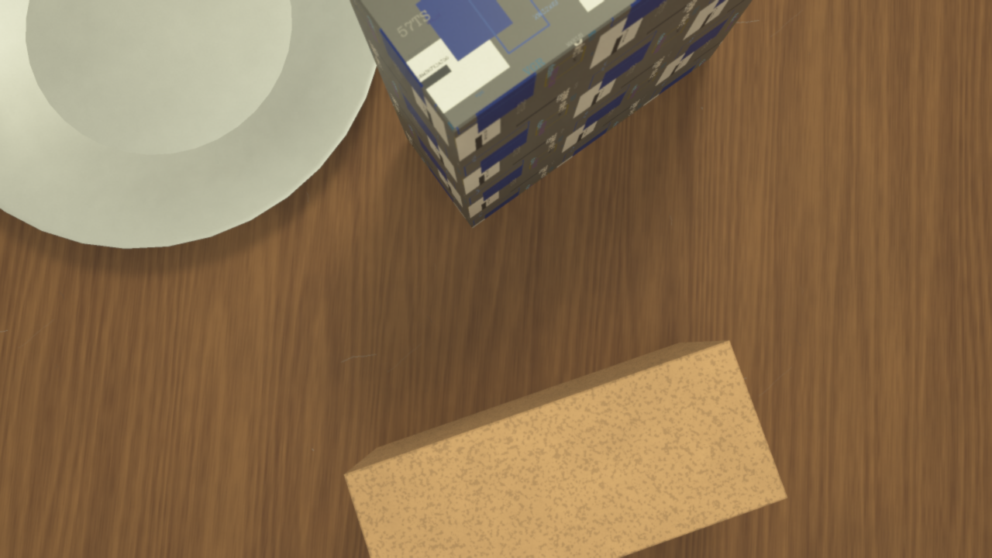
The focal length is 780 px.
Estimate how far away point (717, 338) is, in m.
0.445
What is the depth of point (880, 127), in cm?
45.6
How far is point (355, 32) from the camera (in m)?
0.443
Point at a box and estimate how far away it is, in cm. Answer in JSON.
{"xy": [576, 466], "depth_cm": 34.3}
